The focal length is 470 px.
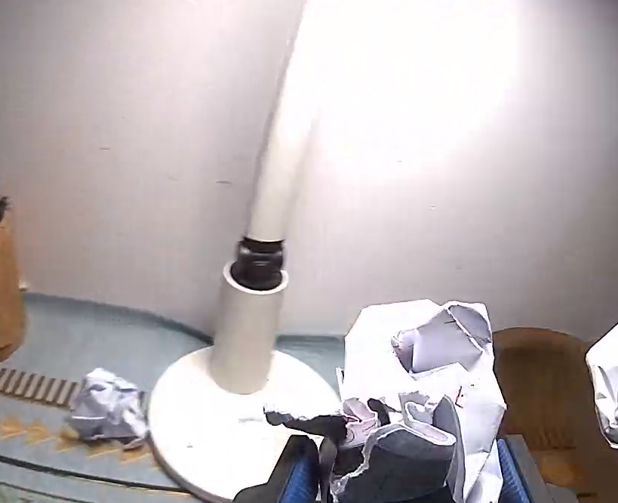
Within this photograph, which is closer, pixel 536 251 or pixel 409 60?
pixel 409 60

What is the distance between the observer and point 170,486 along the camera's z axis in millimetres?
286

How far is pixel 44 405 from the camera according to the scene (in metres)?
0.316

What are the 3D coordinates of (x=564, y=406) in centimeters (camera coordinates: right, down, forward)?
(27.3, 16.3, 42.4)

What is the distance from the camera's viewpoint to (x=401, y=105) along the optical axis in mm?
334

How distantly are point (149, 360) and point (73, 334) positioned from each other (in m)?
0.083

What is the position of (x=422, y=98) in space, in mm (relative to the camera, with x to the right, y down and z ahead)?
(80, -118, 332)

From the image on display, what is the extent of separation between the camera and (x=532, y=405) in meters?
0.424

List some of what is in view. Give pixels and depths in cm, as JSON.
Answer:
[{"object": "white desk lamp", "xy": [250, 382], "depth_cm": 35.2}]

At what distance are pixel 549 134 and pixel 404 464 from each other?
1.123 ft

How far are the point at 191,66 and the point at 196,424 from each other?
0.260m

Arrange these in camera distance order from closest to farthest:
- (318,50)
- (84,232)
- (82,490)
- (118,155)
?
(318,50), (82,490), (118,155), (84,232)

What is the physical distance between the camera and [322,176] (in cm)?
36.2

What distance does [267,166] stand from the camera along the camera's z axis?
0.280m

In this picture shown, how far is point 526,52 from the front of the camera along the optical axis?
1.010 ft

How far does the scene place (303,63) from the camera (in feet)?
0.806

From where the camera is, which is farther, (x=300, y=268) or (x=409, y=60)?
(x=300, y=268)

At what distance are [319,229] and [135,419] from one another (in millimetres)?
207
